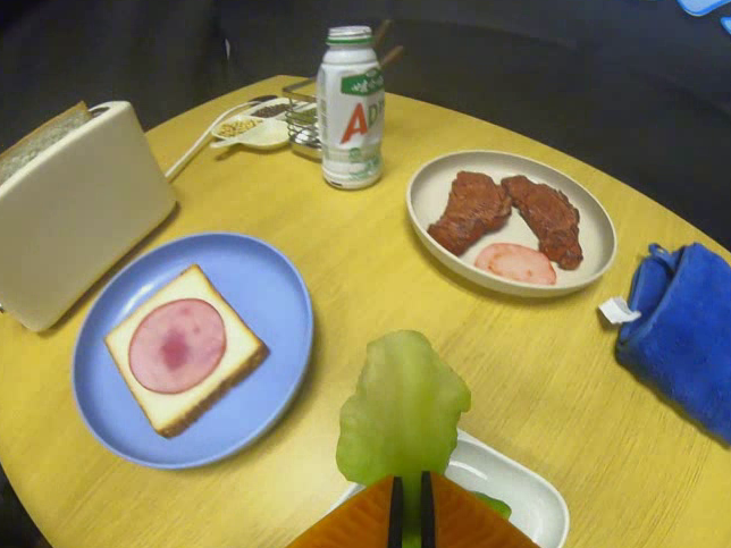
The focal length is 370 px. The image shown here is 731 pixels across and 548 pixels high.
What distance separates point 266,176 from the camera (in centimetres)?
40.5

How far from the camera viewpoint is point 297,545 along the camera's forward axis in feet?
0.247

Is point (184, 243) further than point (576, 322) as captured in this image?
Yes

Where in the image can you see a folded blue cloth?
(706,340)

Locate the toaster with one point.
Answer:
(62, 211)

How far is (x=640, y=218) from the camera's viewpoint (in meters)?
0.356

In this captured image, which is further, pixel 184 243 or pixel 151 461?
pixel 184 243

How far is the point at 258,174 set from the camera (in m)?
0.409

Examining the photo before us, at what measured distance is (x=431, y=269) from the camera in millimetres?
306

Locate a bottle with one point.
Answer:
(351, 109)

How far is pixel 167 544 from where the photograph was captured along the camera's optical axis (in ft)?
0.490

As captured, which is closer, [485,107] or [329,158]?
[329,158]

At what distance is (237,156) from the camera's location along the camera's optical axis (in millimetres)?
441

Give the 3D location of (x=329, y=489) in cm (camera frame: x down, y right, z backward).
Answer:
(14.9, -2.7, -18.6)

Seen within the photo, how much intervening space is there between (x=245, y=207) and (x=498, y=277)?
0.863 feet

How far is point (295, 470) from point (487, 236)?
271 millimetres

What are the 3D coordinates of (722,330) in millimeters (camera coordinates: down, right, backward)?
(38, 280, -180)

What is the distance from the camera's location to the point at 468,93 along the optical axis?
0.545 metres

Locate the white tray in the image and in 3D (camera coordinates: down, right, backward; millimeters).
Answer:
(523, 495), at (150, 92, -164)

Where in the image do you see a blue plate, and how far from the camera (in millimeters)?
[267, 291], 281 millimeters

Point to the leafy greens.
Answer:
(403,404)

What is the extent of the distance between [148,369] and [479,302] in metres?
0.261

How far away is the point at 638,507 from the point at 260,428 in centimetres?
27.5
